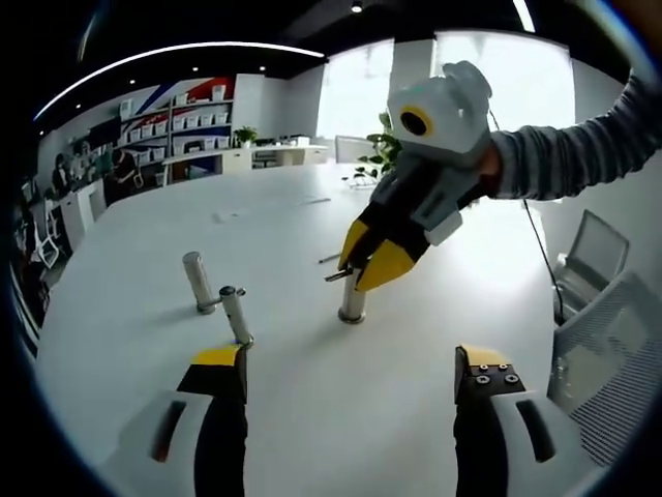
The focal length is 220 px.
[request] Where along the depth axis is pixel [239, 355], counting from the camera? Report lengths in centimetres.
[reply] 9.2 cm
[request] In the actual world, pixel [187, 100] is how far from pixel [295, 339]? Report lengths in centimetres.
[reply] 561.8 cm
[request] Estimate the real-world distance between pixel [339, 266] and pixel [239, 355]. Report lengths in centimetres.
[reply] 11.6 cm
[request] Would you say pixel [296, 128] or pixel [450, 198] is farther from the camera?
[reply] pixel [296, 128]
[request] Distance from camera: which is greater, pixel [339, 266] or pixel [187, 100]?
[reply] pixel [187, 100]
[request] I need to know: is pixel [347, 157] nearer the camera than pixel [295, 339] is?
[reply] nope
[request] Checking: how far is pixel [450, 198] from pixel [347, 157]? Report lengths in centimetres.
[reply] 165.8 cm
